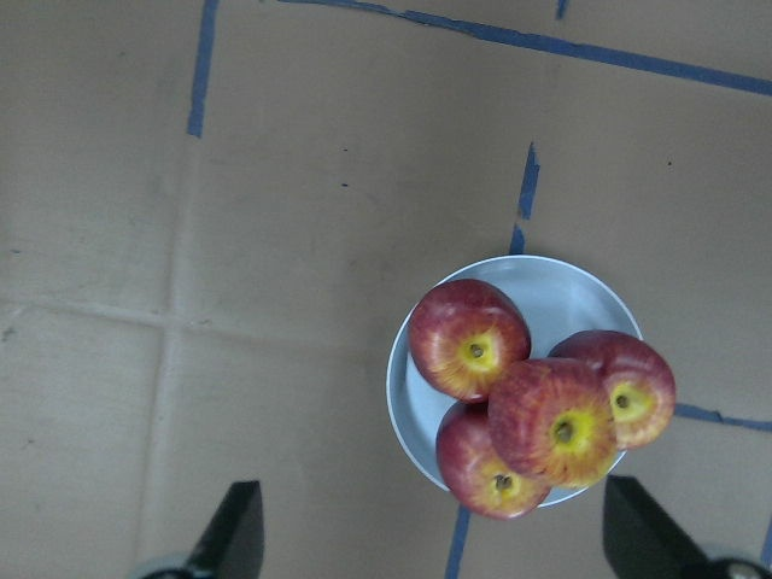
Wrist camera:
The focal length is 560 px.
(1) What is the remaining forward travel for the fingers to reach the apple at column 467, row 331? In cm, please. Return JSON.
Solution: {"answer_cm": 17.6}
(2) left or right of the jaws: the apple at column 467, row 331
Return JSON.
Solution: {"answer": "right"}
